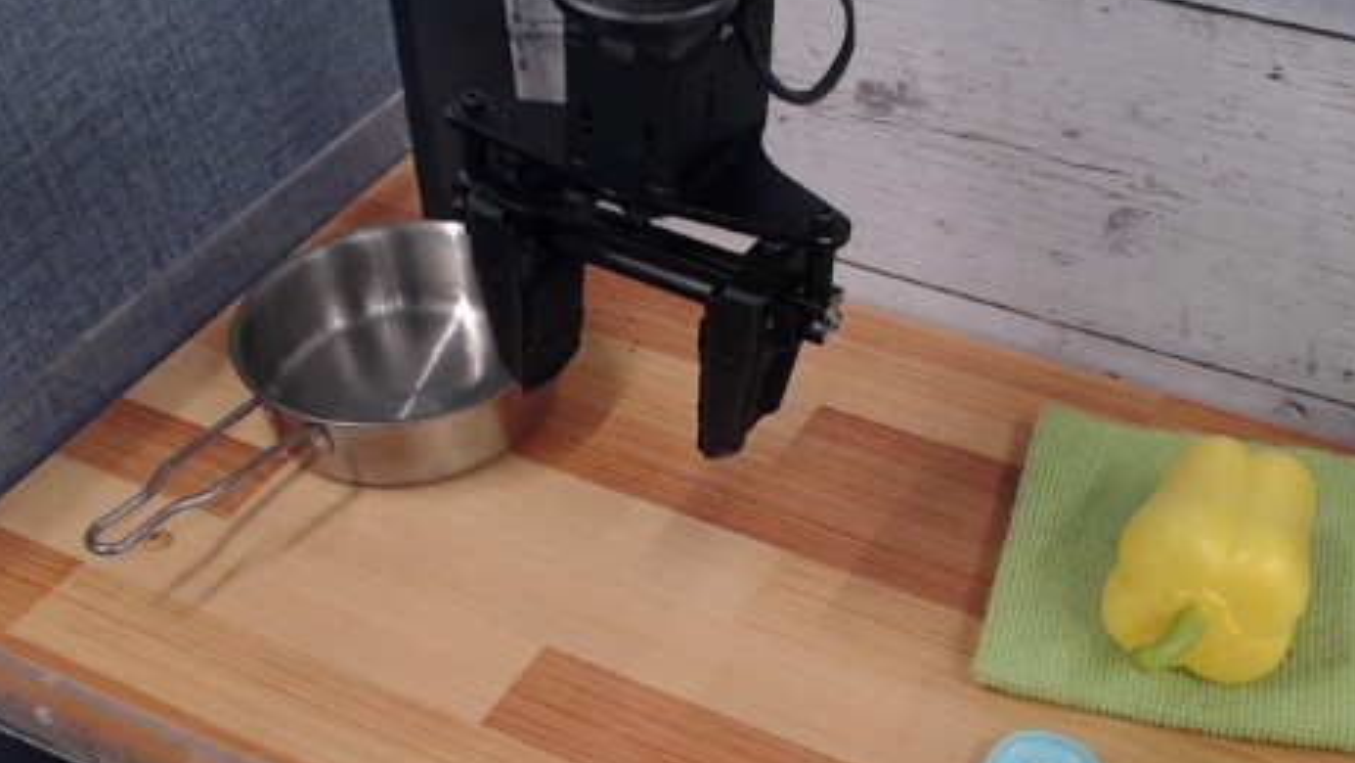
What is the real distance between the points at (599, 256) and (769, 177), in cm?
4.6
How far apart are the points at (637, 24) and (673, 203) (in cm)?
4.3
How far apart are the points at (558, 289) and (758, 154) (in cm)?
6.5
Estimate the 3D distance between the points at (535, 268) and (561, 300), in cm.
1.9
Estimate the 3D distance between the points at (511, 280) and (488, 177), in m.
0.024
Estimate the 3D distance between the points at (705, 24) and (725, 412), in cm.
9.0
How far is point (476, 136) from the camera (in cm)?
41.0
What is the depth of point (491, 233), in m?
0.416
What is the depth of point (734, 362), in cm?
40.4
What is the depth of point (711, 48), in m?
0.380
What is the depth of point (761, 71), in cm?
40.6
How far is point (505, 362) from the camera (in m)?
0.441
